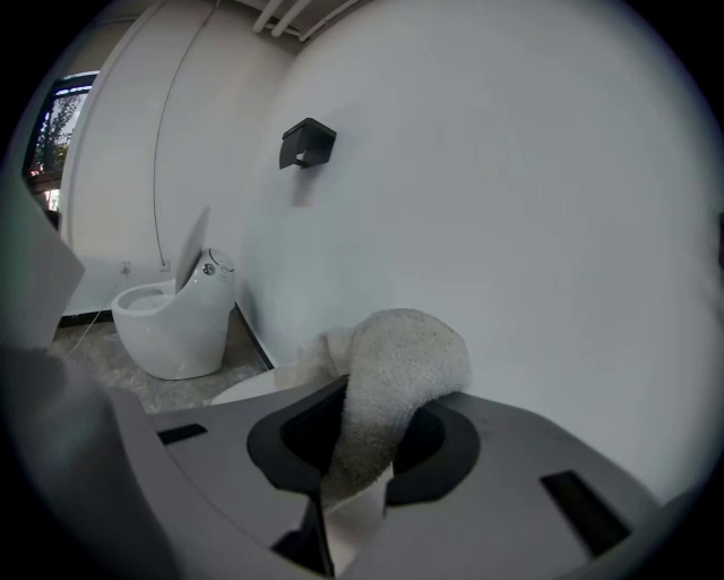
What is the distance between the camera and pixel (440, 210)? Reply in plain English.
Pixel (440, 210) sits 0.297 m from the camera.
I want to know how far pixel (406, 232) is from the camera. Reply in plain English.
Measured from the camera, pixel (406, 232) is 0.345 m away.
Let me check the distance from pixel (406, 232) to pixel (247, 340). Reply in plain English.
The real-world distance between pixel (406, 232) and pixel (247, 340) is approximately 1.240 m.
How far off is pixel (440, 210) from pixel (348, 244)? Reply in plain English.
The actual distance between pixel (348, 244) and pixel (440, 210) is close to 0.243 m.
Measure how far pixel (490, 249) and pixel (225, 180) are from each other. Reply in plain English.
Taking depth into account, pixel (490, 249) and pixel (225, 180) are 1.812 m apart.
